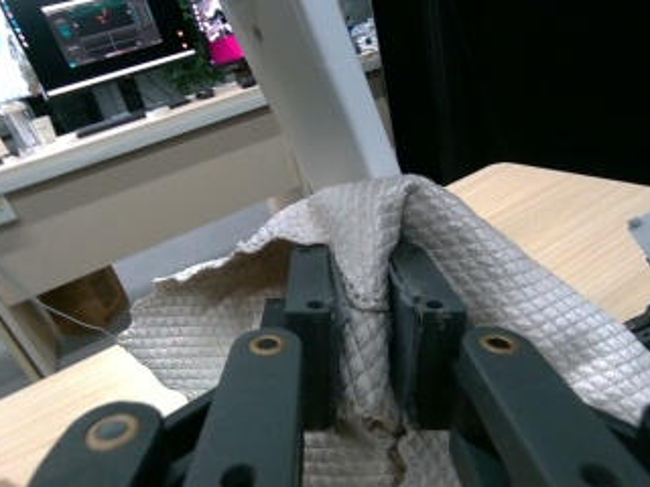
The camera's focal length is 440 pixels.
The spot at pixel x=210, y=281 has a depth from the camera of 13.6 centimetres.
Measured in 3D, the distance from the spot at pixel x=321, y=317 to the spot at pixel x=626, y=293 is 40.6 centimetres.
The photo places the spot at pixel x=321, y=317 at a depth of 7.4 centimetres.
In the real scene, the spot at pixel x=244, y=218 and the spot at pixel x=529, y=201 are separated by 214.1 centimetres, point to point.
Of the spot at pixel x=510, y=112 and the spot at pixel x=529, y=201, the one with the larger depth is the spot at pixel x=510, y=112.
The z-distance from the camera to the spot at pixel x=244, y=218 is 257.7 centimetres.
